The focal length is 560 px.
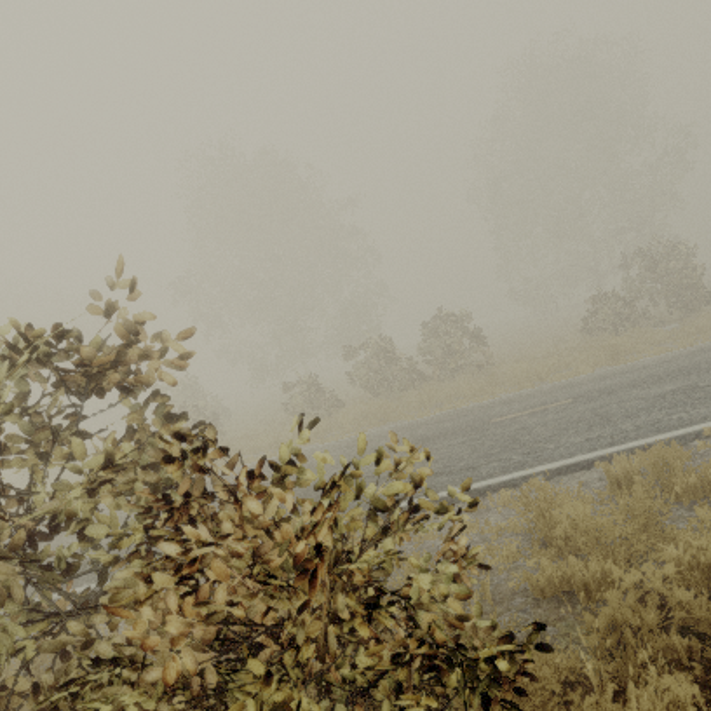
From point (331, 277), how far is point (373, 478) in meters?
33.9

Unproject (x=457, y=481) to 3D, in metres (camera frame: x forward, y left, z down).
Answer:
(8.53, -1.58, 1.95)

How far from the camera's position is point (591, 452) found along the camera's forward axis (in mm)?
8194

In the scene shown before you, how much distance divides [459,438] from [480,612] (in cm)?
777

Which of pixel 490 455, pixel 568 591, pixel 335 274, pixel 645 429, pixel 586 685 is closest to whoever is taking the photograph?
pixel 586 685

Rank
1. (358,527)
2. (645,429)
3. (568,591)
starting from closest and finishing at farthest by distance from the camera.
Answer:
(358,527) → (568,591) → (645,429)

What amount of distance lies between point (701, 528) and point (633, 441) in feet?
11.4

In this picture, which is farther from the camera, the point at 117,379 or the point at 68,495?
the point at 117,379

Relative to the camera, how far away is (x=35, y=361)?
3.92 m

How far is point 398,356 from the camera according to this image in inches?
842

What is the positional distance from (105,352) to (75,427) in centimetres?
81

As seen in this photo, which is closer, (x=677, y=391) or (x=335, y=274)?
(x=677, y=391)

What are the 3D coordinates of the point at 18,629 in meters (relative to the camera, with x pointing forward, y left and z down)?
(3.02, 1.80, 1.47)

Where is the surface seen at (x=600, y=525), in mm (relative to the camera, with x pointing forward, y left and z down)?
(4841, -2168, 1499)

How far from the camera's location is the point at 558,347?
880 inches

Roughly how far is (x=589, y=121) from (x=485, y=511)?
33.8 metres

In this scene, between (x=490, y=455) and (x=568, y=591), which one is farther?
(x=490, y=455)
